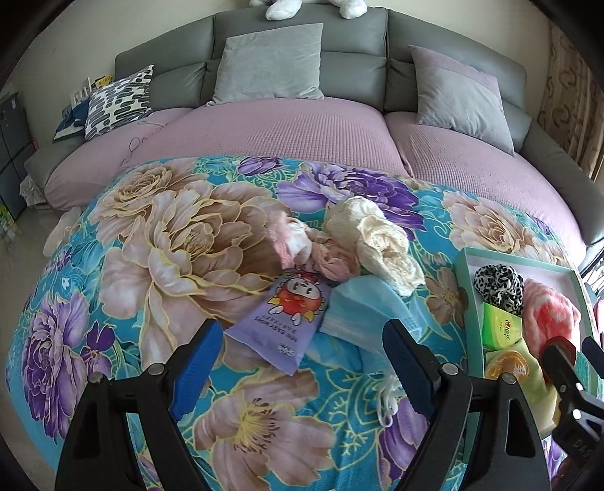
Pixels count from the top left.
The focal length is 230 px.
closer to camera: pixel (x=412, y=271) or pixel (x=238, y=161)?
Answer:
Pixel (x=412, y=271).
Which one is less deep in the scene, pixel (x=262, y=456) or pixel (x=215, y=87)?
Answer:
Pixel (x=262, y=456).
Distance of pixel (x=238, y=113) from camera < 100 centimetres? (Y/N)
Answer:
Y.
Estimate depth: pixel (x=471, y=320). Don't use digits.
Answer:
Eighteen centimetres.
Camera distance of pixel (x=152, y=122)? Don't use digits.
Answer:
Sixty-six centimetres.
